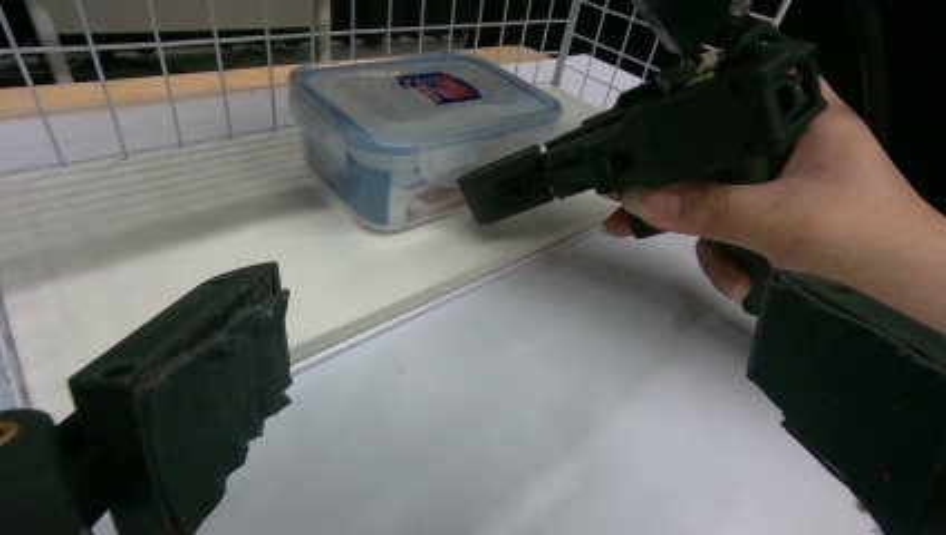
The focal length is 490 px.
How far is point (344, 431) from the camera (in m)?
0.169
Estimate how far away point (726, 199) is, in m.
0.178
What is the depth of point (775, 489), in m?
0.181
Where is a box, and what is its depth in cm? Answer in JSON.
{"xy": [418, 123], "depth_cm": 21.6}
